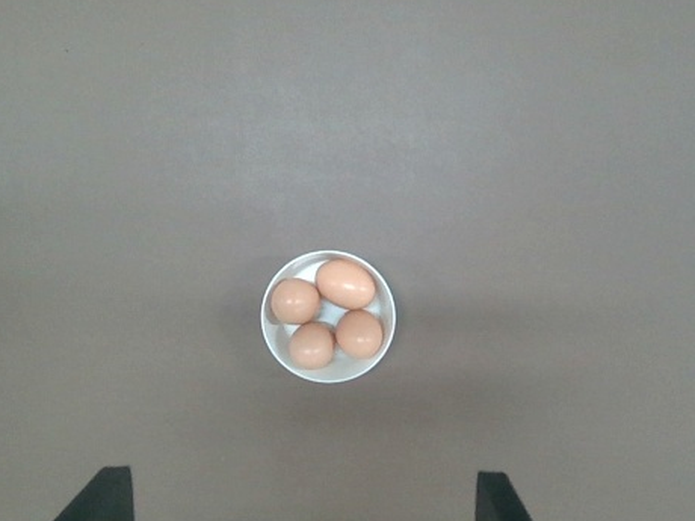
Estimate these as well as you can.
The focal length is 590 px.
the brown egg @ (346, 284) lateral position vs fingertips: right 1.3 cm
the brown egg @ (346, 284) depth estimate: 51.8 cm
